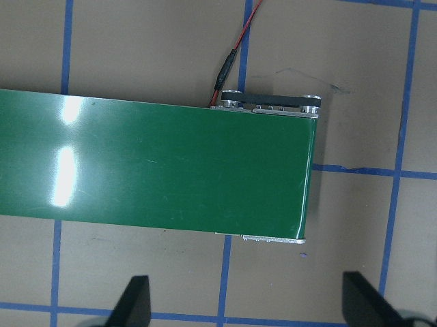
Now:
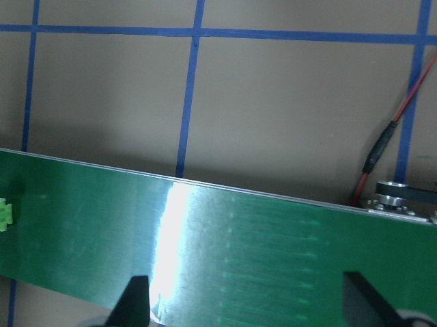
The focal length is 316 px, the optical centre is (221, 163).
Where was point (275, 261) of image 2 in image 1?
[148, 155]
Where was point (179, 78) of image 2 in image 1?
[57, 13]
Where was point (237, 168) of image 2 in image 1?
[117, 92]
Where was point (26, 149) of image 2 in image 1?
out of view
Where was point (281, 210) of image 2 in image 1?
[150, 114]
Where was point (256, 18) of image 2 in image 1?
out of view
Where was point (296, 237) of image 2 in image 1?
[163, 134]
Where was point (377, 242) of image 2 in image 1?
[220, 131]
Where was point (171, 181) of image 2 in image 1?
[55, 97]
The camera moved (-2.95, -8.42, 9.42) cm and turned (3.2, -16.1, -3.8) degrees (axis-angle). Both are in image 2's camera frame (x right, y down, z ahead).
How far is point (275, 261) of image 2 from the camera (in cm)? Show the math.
Match in image 1: (148, 155)
Lens distortion: small
Corrected for the turn = (148, 155) rotated by (-3.2, 16.1, 3.8) degrees = (238, 171)
Shift in y = 171 − 261 = -90 px
Pixels from centre = 171 − 163 = 8 px
Depth = (focal length × move down − pixels from centre × move ahead) ÷ shift = (316 × (-8.42) − 8 × 9.42) ÷ (-90) = (-2660.72 − 75.36) ÷ (-90) = -2736.08 ÷ (-90) = 30.4 cm
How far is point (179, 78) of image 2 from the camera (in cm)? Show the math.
Match in image 1: (57, 13)
Lens distortion: small
Corrected for the turn = (57, 13) rotated by (-3.2, 16.1, 3.8) degrees = (168, 40)
Shift in y = 40 − 78 = -38 px
Pixels from centre = 40 − 163 = -123 px
Depth = (focal length × move down − pixels from centre × move ahead) ÷ shift = (316 × (-8.42) − (-123) × 9.42) ÷ (-38) = (-2660.72 − (-1158.66)) ÷ (-38) = -1502.06 ÷ (-38) = 39.5 cm
